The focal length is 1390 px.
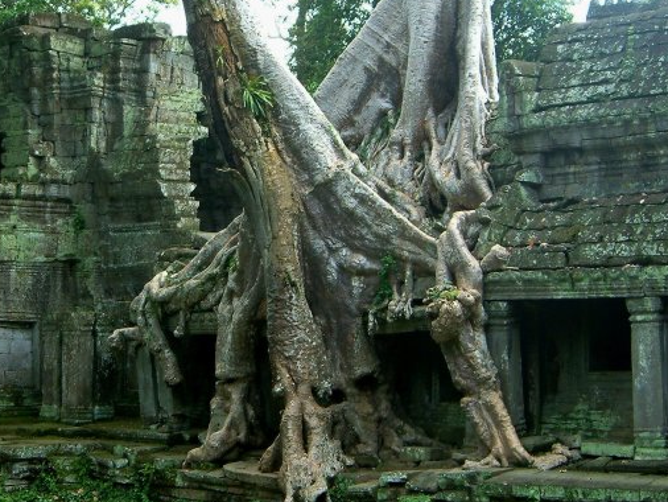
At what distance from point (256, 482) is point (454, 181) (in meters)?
3.43

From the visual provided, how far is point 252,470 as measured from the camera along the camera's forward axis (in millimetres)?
12513

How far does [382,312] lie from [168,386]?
141 inches

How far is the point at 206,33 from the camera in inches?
506

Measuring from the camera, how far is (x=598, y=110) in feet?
39.8

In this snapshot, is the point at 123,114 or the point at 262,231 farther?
the point at 123,114

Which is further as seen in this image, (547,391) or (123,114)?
(123,114)

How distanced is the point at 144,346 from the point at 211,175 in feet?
15.9

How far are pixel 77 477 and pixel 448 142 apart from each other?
204 inches

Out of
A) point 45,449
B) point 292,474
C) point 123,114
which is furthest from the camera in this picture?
point 123,114

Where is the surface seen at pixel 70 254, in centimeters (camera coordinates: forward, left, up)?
(1820, 346, -4)

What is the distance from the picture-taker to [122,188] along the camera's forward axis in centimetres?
1793

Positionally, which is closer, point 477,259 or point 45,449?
point 477,259

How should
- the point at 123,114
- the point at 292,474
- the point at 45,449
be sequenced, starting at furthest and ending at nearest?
the point at 123,114 → the point at 45,449 → the point at 292,474

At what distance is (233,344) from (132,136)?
5492 millimetres

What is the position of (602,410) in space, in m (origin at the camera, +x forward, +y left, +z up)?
(12.01, -2.32, -1.37)

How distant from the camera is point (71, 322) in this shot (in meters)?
16.9

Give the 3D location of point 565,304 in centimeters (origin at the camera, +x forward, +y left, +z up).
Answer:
(1222, -203, -47)

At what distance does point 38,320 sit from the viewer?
1815cm

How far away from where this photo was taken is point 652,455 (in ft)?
36.0

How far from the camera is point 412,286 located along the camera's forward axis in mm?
12474

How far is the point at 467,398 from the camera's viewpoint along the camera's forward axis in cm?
1170

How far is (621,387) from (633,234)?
148cm
